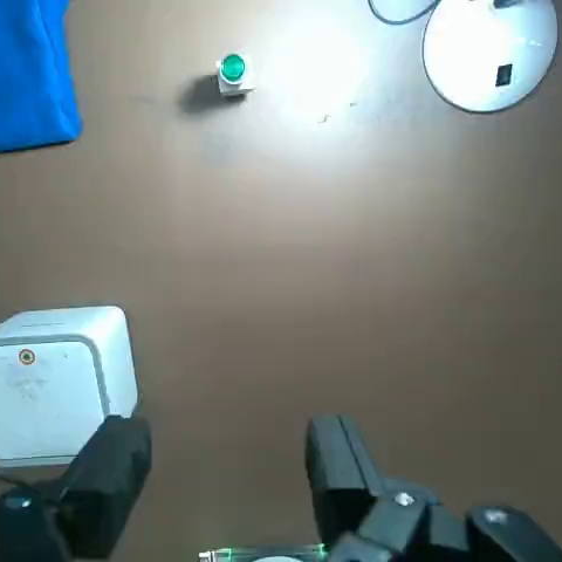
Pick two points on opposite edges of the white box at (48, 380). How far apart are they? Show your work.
Real size ~ 17.8 cm
Edges: (37, 311), (61, 462)
Apparent size = sqrt((61 - 37)**2 + (462 - 311)**2) = 153 px
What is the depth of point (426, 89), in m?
0.50
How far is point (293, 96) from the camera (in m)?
0.50
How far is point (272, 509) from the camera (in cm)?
64.9
